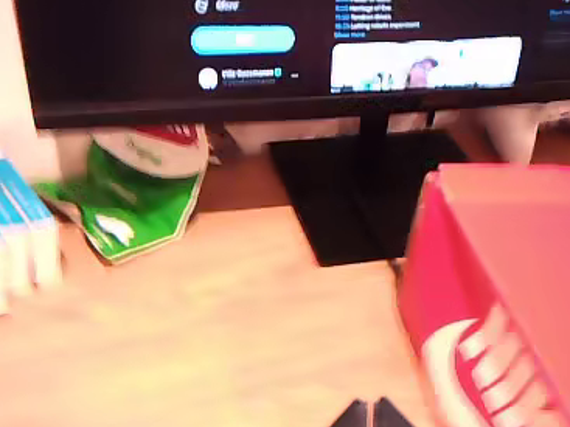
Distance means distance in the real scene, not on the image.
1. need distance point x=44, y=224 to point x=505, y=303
~30.6 cm.
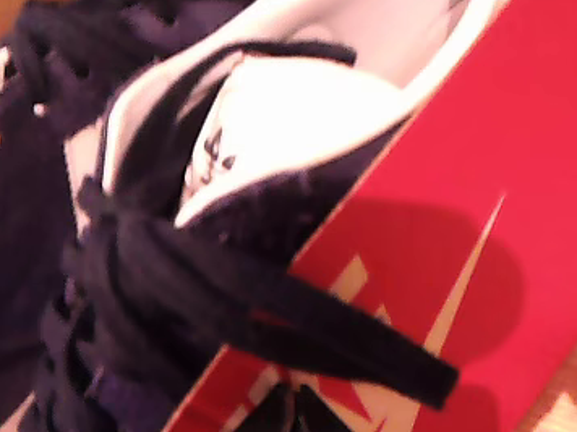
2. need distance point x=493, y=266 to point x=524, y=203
~1.3 cm.
